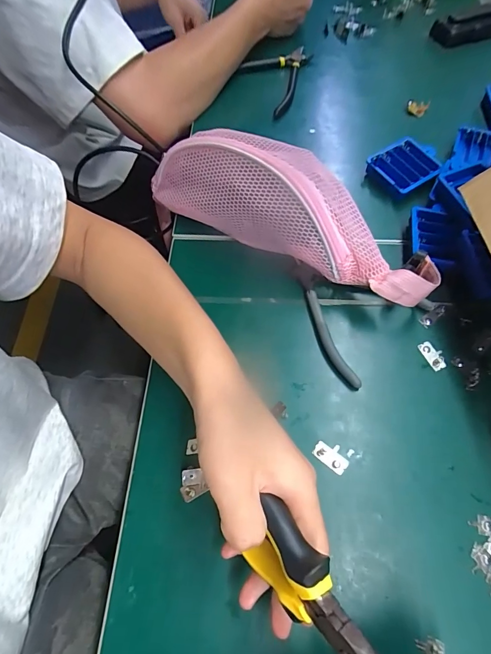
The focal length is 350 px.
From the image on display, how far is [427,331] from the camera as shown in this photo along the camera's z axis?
33.2cm

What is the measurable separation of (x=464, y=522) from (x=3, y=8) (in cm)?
63.4

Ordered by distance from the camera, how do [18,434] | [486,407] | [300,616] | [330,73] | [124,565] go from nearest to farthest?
1. [300,616]
2. [124,565]
3. [486,407]
4. [18,434]
5. [330,73]

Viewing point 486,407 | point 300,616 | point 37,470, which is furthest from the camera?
point 37,470

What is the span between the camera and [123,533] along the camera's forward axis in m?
0.263

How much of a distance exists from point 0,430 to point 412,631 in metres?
0.357

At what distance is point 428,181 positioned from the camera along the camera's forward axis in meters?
0.399

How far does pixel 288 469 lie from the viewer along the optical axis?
0.633 feet

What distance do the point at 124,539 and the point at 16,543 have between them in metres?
0.140

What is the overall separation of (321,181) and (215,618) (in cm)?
35.8

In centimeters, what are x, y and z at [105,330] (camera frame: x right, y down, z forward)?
(-49.7, 2.0, 129.1)

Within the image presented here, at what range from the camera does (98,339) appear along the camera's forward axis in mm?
1301

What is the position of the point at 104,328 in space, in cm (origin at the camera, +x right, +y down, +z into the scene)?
(-49.9, 1.2, 128.7)

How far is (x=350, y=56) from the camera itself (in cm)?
55.2

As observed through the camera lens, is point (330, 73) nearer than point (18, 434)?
No

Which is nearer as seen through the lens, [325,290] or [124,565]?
[124,565]

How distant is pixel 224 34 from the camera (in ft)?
1.573

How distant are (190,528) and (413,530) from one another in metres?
0.173

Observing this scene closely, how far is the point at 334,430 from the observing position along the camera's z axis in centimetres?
29.0

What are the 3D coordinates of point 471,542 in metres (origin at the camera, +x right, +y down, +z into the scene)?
(0.173, 0.165, 0.244)

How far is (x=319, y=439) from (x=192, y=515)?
0.390 ft

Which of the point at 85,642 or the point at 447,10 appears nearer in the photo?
the point at 85,642

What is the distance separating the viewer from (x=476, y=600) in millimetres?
228
